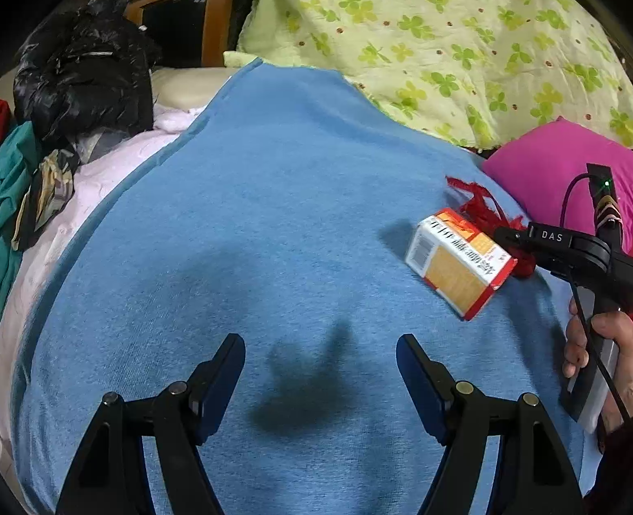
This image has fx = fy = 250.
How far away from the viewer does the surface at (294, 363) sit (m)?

~0.137 metres.

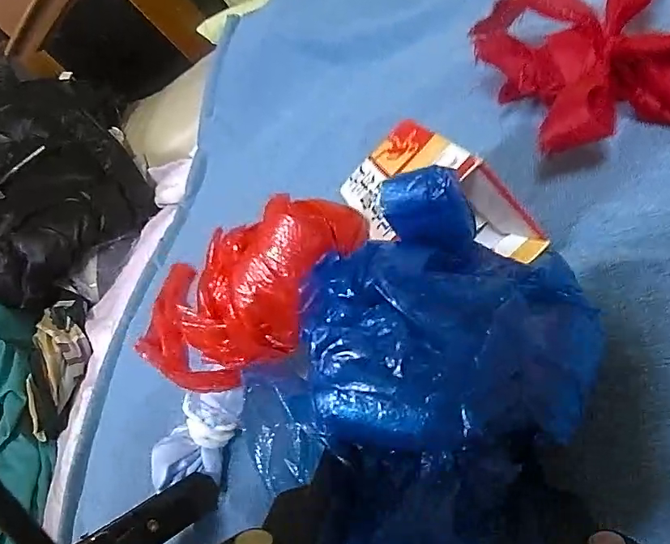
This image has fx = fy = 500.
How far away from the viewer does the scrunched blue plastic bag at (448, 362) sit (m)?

~0.093 metres.

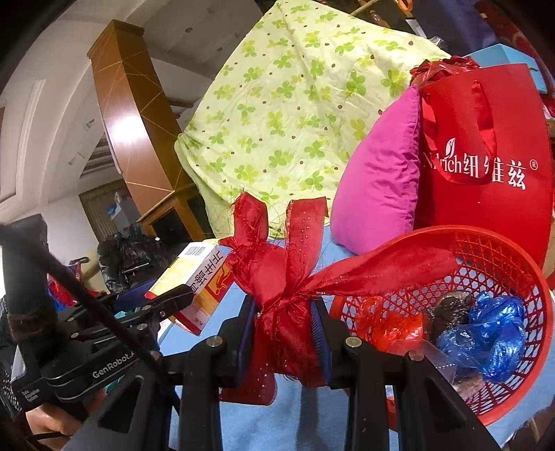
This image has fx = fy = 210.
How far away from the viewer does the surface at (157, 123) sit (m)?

~1.040 metres.

